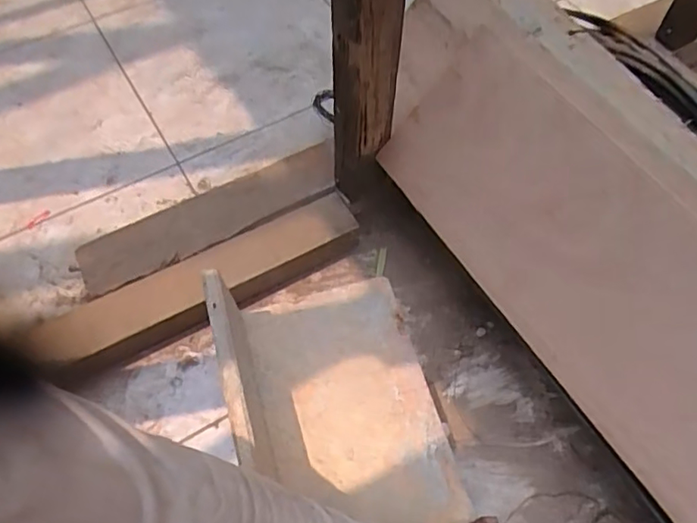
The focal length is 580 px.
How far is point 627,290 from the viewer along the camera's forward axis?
55.8cm

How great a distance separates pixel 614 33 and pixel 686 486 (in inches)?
24.86

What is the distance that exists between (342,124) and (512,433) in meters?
0.429

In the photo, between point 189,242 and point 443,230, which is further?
point 189,242

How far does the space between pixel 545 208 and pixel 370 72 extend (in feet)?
0.767

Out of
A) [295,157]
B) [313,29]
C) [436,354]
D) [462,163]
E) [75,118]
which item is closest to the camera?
[462,163]

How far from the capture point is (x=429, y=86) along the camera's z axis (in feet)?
2.278

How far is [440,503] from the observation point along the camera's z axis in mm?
589

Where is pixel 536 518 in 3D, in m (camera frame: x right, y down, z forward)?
(0.210, 0.287, 0.646)

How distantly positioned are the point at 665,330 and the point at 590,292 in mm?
74

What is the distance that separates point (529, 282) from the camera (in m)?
0.615

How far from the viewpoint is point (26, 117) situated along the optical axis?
0.948 metres

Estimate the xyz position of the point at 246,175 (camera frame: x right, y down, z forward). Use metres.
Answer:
(-0.150, -0.126, 0.850)

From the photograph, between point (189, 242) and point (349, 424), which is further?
point (189, 242)

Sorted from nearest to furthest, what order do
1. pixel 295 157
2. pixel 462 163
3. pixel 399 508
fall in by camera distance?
pixel 399 508
pixel 462 163
pixel 295 157

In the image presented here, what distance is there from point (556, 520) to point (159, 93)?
0.872 meters

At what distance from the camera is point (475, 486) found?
67.0 centimetres

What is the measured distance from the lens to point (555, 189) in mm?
588

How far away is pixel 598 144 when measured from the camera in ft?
1.809

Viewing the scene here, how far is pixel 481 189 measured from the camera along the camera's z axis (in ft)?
2.097

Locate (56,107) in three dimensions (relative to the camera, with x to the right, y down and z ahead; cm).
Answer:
(-48.4, -25.5, 95.9)

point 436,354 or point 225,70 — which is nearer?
point 436,354

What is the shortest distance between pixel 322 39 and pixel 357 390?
67.9 centimetres
